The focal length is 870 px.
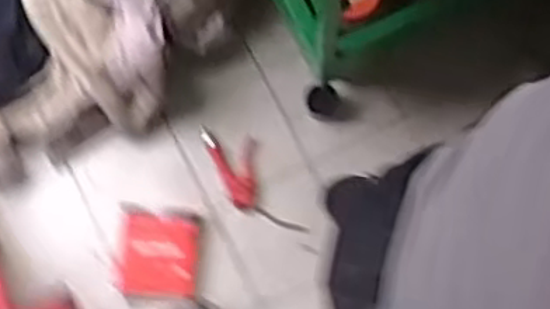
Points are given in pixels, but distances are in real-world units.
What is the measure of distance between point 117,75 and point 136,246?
0.30m

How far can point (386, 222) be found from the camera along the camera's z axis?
76.1cm

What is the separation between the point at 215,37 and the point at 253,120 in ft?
0.52

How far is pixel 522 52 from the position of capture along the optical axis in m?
1.47

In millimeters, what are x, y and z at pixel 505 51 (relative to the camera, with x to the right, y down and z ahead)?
(391, -175, 1471)

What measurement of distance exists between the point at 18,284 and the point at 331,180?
1.836 feet

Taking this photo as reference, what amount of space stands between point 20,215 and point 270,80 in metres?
0.49

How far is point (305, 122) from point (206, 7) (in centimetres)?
26.4

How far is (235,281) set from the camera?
1500 millimetres

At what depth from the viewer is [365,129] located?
1546 millimetres

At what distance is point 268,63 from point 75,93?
0.34m

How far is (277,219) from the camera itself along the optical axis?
1.52 meters

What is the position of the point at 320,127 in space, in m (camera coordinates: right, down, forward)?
(0.081, -0.049, 1.548)

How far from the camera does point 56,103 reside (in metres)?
1.55

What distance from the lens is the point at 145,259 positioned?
59.25 inches

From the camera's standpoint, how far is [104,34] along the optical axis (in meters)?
1.52

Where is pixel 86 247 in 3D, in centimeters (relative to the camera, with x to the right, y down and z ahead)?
(-32.5, 16.1, 150.3)

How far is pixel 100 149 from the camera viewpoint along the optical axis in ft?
5.02
